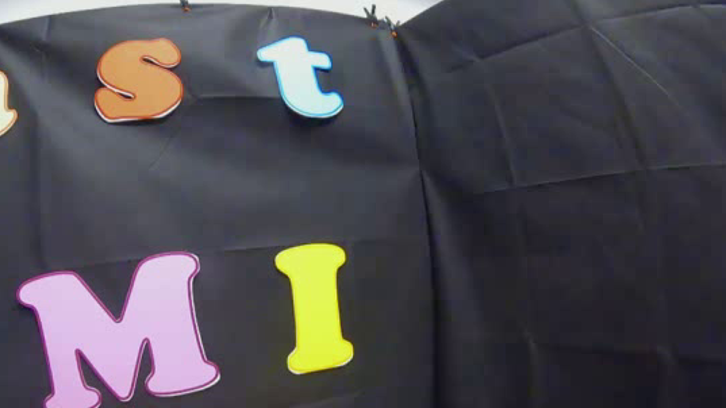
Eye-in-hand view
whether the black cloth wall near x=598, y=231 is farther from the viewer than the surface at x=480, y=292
Nope.
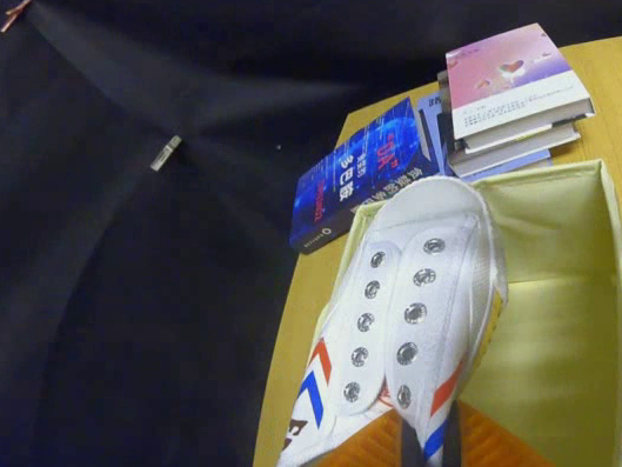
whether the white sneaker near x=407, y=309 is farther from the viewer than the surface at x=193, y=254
Nope.
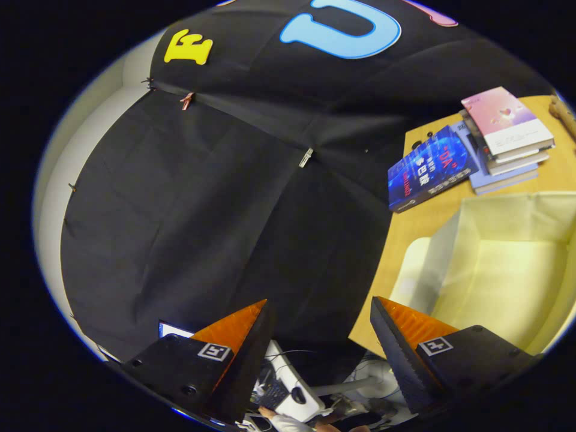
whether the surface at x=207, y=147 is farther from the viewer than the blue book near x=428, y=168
Yep.
